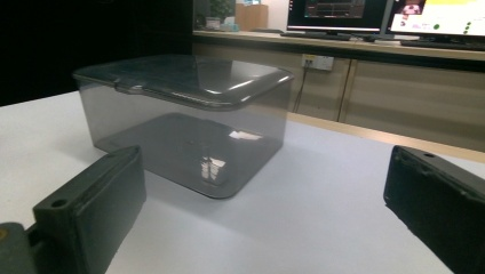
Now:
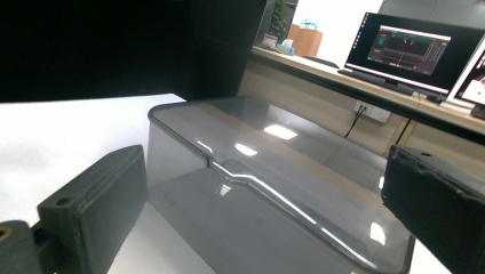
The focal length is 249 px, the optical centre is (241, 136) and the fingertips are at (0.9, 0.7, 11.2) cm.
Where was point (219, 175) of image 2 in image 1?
[124, 92]
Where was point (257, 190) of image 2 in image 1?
[149, 90]
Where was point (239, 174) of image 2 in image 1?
[135, 86]
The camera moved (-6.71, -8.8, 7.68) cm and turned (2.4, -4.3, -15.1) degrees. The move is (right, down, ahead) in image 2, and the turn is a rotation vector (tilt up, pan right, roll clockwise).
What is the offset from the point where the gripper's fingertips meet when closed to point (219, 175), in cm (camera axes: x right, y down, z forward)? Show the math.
Match in image 1: (124, 92)
Lens distortion: small
Corrected for the turn = (124, 92) rotated by (-2.4, 4.3, 15.1) degrees = (160, 78)
Shift in y = 78 - 175 = -97 px
Pixels from centre = 78 - 136 = -58 px
Depth = (focal length × move down - pixels from centre × move ahead) / shift = (249 × (-8.8) - (-58) × 7.68) / (-97) = (-2191.2 - (-445.44)) / (-97) = -1745.76 / (-97) = 18.0 cm
Right of the camera = (x - centre x) × depth / focal length = (219 - 241) × 18.0 / 249 = -1.6 cm
Down from the camera = (y - centre y) × depth / focal length = (175 - 136) × 18.0 / 249 = 2.8 cm
Offset = (right, down, depth) - fingertips = (-1.6, 2.8, 18.0) - (0.9, 0.7, 11.2) = (-2.5, 2.1, 6.8) cm
Would the fingertips close on that exact spot? no
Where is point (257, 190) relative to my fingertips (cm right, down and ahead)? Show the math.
Match in image 1: (149, 90)
Lens distortion: small
Corrected for the turn = (149, 90) rotated by (-2.4, 4.3, 15.1) degrees = (183, 82)
Shift in y = 82 - 190 = -108 px
Pixels from centre = 82 - 136 = -54 px
Depth = (focal length × move down - pixels from centre × move ahead) / shift = (249 × (-8.8) - (-54) × 7.68) / (-108) = (-2191.2 - (-414.72)) / (-108) = -1776.48 / (-108) = 16.4 cm
Right of the camera = (x - centre x) × depth / focal length = (257 - 241) × 16.4 / 249 = 1.1 cm
Down from the camera = (y - centre y) × depth / focal length = (190 - 136) × 16.4 / 249 = 3.6 cm
Offset = (right, down, depth) - fingertips = (1.1, 3.6, 16.4) - (0.9, 0.7, 11.2) = (0.2, 2.9, 5.2) cm
Would the fingertips close on that exact spot? no
